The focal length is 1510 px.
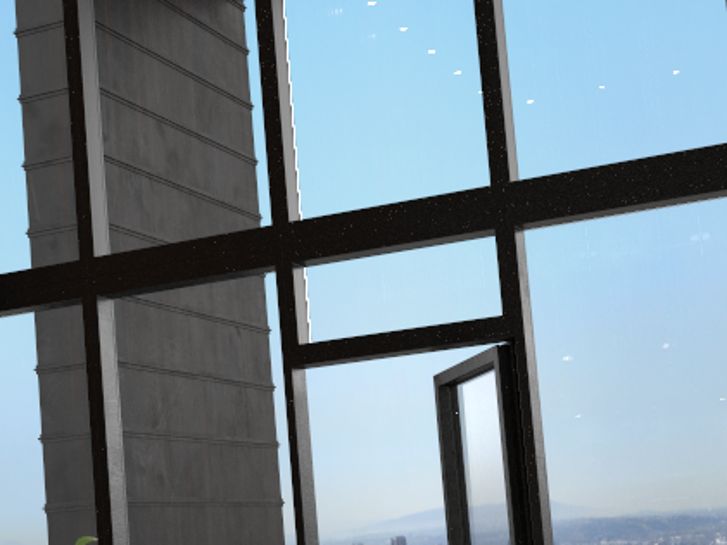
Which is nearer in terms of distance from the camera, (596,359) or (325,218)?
(596,359)

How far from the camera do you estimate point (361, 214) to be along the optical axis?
5582 mm

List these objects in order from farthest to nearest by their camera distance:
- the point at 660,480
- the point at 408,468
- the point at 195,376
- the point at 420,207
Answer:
the point at 408,468
the point at 195,376
the point at 420,207
the point at 660,480

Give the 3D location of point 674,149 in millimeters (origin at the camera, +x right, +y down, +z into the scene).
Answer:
(1056, -412, 5298)

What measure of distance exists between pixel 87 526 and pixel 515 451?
5.91 ft

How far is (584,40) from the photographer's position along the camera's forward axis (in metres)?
5.47

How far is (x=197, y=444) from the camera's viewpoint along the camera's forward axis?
229 inches

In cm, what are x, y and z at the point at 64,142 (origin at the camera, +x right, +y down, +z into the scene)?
(-123, -53, 625)

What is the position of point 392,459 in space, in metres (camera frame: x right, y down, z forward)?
(0.46, 2.98, 23.84)

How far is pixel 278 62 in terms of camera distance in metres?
5.83

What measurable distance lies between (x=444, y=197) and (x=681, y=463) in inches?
49.1

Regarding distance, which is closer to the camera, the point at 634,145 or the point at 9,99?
the point at 634,145

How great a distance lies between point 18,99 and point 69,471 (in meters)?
1.59

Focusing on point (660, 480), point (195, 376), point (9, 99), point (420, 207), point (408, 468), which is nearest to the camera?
point (660, 480)

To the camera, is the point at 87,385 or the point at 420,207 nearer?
the point at 420,207

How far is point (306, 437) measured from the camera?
5.63 metres

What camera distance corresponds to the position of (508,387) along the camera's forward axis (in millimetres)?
5374

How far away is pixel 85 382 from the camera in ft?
19.9

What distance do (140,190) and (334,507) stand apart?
59.9 ft

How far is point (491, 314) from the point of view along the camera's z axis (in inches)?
215

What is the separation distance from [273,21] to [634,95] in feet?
4.60

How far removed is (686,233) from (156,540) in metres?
2.31

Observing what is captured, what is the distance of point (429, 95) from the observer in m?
5.67
